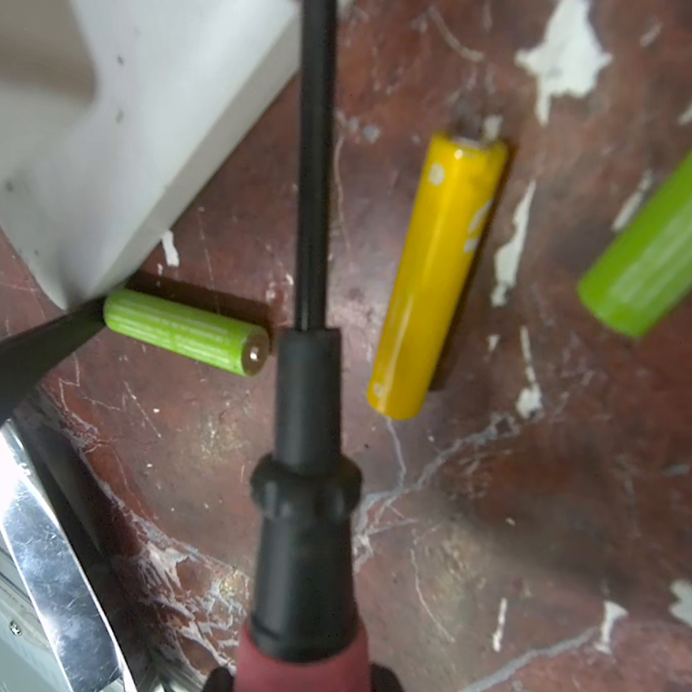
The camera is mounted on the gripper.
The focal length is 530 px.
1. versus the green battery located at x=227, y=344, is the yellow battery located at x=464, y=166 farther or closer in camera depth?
closer
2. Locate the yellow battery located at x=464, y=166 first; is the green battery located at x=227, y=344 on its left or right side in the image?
left
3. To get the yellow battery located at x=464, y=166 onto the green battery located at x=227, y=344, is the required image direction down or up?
down
